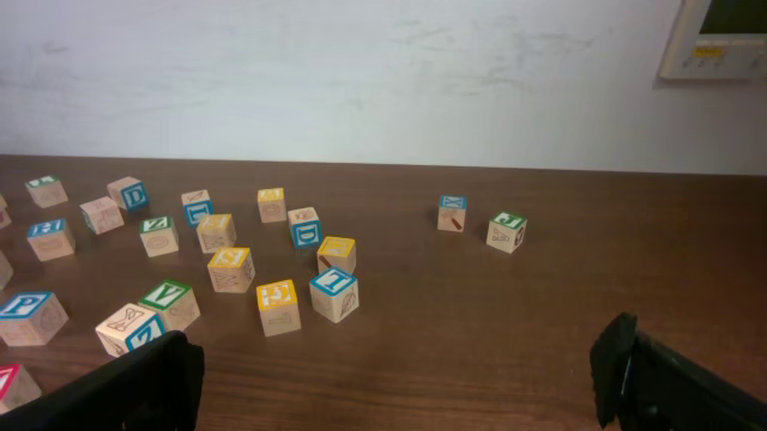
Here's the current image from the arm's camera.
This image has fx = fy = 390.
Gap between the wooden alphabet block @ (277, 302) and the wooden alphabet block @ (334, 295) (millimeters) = 13
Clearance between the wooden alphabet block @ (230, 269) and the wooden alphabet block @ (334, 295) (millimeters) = 72
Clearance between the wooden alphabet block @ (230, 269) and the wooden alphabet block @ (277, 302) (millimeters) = 37
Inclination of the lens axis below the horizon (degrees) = 30
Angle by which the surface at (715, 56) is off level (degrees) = 88
